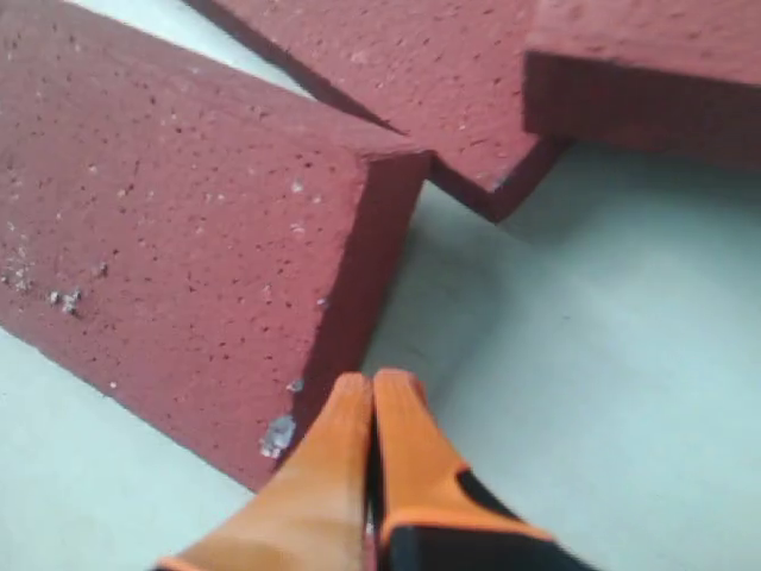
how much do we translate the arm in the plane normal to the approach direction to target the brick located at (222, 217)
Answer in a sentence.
The offset is 0.045 meters left and 0.023 meters up.
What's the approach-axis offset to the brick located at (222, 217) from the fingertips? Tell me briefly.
About 0.068 meters along the axis.
